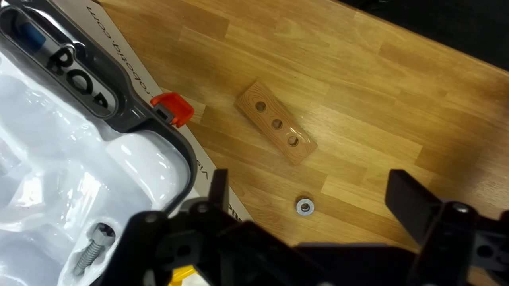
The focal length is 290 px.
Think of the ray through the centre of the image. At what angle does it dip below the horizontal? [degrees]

~79°

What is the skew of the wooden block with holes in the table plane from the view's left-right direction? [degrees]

~47°

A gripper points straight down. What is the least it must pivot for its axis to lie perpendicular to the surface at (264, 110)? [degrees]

~7°

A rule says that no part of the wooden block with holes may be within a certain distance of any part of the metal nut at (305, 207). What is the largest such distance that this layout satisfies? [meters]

~0.05 metres

